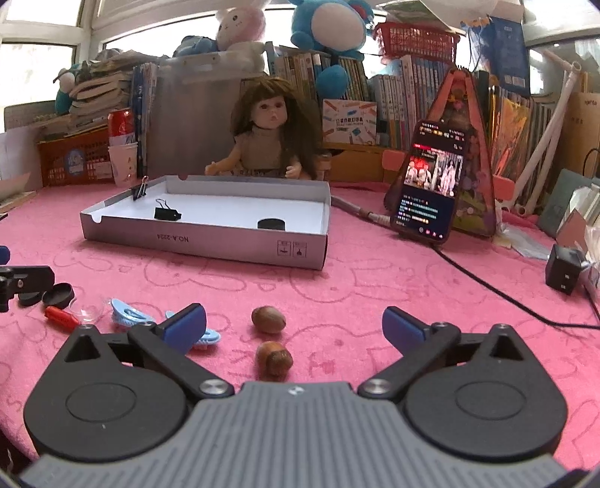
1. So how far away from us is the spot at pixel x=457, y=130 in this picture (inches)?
12.8 in or so.
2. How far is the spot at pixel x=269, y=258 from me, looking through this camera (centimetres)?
It's roughly 26.1 cm from the lens.
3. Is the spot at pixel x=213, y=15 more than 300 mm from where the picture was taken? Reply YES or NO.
YES
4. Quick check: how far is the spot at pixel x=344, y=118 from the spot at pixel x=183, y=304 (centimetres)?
I get 50.8 cm.
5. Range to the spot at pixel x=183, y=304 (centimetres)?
Roughly 20.2 cm from the viewpoint.
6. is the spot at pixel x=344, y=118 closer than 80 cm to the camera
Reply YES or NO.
YES
